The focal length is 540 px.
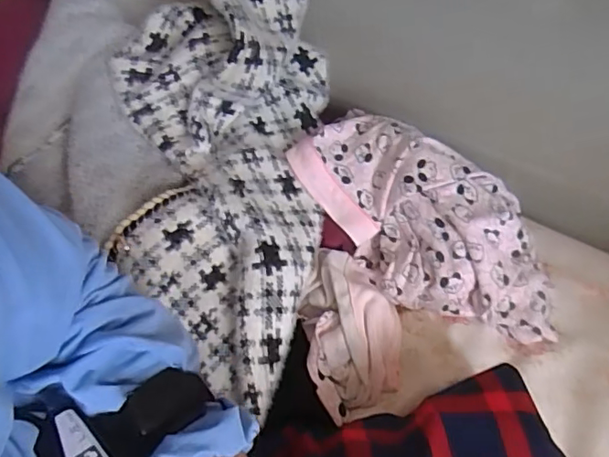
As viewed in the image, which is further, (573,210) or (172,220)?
(573,210)

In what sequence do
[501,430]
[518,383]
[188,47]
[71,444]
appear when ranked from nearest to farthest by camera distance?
[71,444], [501,430], [518,383], [188,47]

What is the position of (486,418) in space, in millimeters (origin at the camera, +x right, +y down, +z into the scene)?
(140, 144, 425)

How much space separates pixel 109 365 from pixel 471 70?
48.7 cm

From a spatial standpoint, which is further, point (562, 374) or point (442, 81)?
point (442, 81)

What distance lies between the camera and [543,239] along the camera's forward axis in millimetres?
628

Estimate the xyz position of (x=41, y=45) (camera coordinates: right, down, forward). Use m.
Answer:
(-0.318, -0.222, 0.639)

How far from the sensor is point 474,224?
0.53m

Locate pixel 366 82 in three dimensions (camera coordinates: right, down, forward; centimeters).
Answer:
(7.8, -18.4, 66.5)

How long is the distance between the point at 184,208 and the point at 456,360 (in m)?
0.31

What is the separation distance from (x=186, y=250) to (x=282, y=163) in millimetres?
144

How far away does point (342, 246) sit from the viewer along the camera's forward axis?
0.58 m

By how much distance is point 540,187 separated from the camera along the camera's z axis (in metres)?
0.65

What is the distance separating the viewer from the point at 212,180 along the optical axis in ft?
1.82

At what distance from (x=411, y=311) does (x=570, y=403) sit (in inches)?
6.51

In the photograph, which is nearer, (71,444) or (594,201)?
(71,444)

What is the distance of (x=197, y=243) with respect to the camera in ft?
1.71

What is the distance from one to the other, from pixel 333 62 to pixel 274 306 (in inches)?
13.30

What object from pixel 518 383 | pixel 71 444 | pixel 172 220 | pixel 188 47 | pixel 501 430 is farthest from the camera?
pixel 188 47

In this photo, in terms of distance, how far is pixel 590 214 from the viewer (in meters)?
0.64

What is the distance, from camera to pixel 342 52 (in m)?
0.66

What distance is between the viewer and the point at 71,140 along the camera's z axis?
57.6 cm

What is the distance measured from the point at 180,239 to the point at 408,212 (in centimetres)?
23.4
